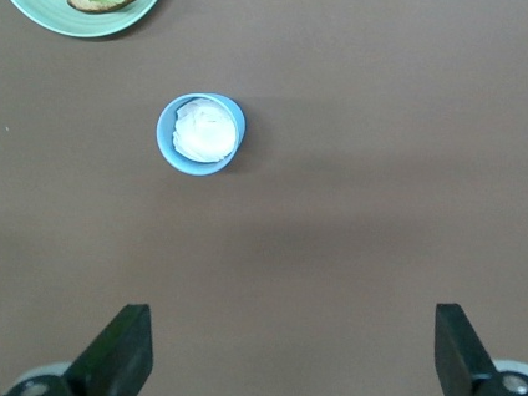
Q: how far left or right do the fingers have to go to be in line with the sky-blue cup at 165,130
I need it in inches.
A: Left 5.8 in.
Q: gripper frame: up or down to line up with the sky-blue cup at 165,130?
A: Up.
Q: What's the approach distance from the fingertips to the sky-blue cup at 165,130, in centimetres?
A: 31.5 cm.
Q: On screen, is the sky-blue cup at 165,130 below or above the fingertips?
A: Above.
